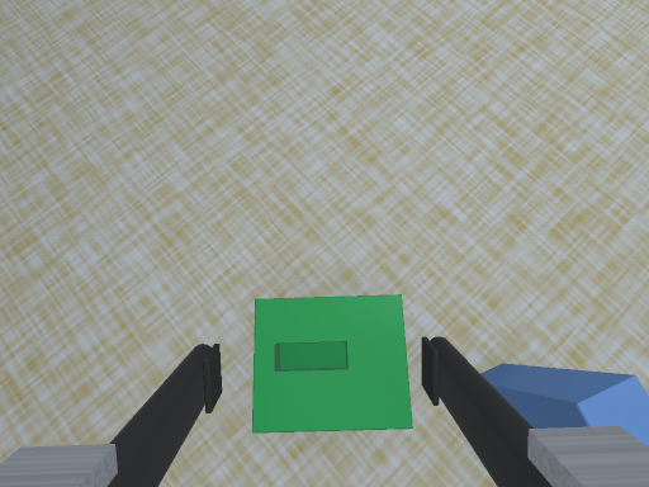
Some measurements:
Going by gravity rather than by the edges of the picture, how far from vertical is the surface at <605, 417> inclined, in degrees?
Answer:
90
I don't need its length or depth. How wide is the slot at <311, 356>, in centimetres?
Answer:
1.2
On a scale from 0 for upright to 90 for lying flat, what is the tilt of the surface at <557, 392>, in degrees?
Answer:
0
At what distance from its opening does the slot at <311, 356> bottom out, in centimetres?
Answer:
2.0
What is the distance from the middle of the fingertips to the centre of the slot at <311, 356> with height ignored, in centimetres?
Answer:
0.6
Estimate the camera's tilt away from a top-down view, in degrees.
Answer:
16
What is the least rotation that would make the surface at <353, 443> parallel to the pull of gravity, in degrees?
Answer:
90
